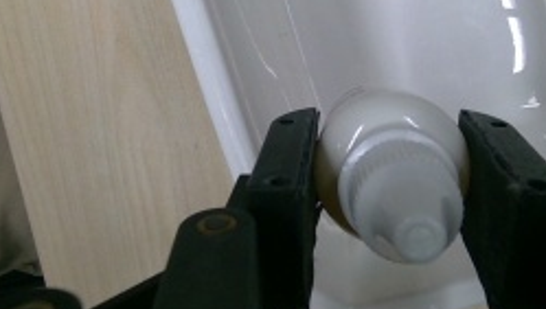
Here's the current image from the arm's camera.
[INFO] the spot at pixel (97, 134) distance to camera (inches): 10.2
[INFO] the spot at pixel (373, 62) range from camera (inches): 9.1
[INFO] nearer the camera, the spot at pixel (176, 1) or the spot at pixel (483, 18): spot at pixel (176, 1)
